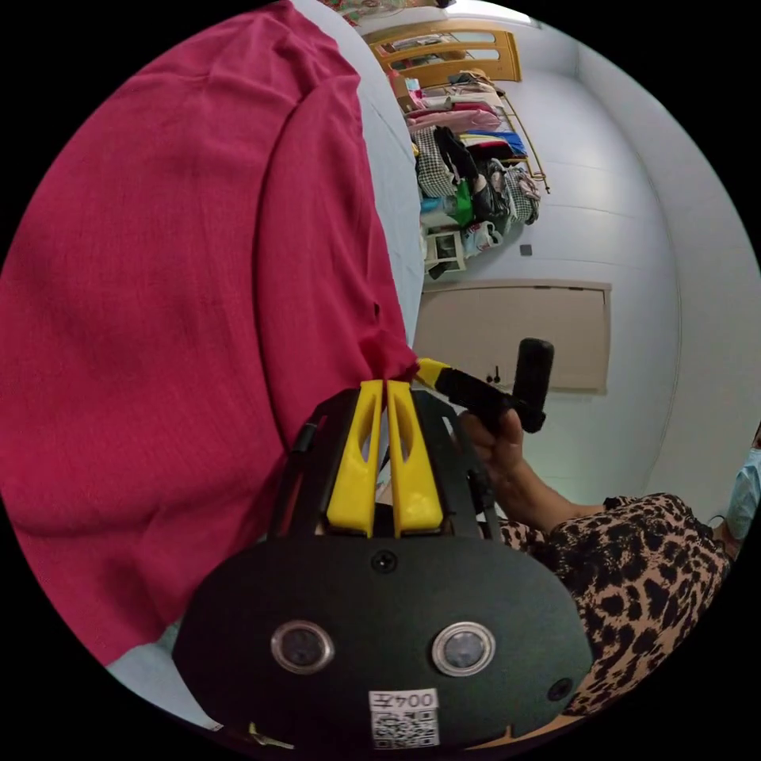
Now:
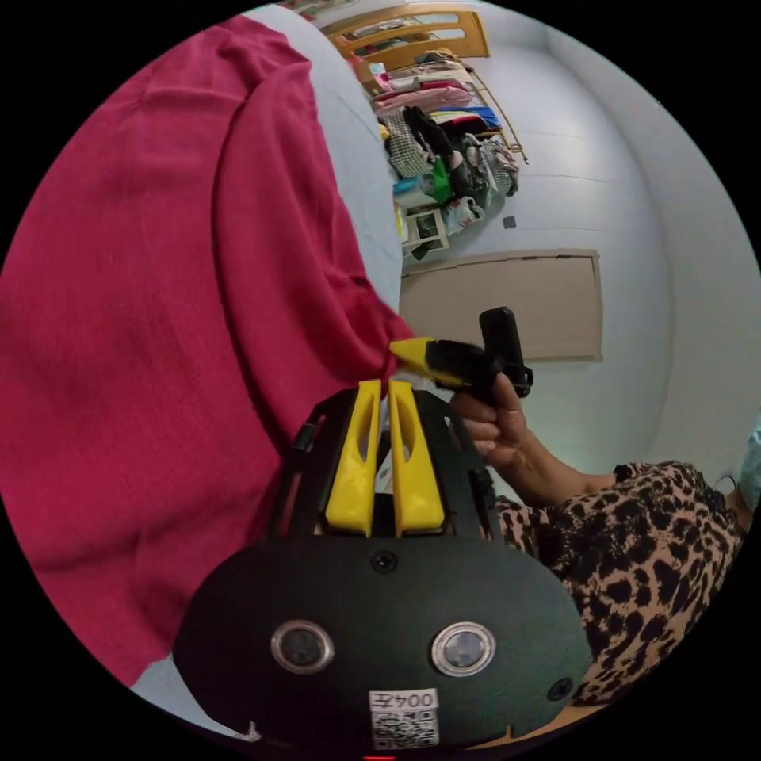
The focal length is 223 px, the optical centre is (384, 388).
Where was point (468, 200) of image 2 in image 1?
[488, 224]
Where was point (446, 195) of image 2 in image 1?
[468, 218]
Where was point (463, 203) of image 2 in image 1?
[483, 227]
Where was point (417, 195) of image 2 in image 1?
[439, 215]
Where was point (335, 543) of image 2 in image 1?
on the gripper
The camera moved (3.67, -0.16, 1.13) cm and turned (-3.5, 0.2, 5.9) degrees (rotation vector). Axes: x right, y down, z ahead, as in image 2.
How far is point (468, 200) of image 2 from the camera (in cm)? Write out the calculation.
Same point in image 1: (488, 224)
Lens distortion: too large to triangulate
Depth by eye: about 136.5 cm
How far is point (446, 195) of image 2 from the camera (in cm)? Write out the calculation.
Same point in image 1: (468, 218)
Lens distortion: too large to triangulate
Depth by eye: about 135.5 cm
